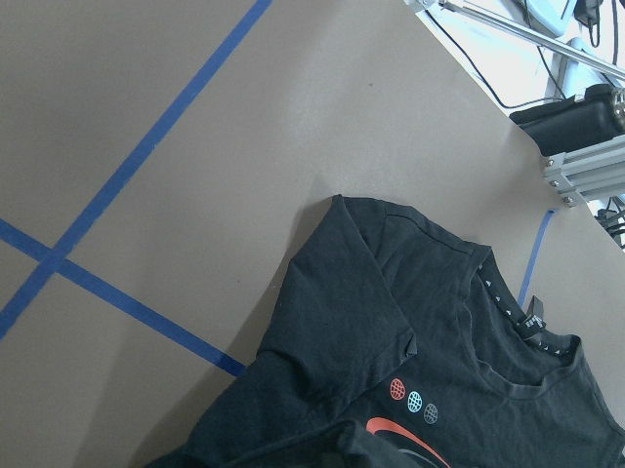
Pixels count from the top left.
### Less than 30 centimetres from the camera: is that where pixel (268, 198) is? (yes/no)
No

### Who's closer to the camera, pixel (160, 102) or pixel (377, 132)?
Pixel (160, 102)

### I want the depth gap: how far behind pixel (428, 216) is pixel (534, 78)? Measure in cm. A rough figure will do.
33 centimetres

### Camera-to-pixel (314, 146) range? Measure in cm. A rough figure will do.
39 centimetres

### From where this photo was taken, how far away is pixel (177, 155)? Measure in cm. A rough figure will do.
33 centimetres

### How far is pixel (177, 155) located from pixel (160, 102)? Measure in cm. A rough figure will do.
4 centimetres

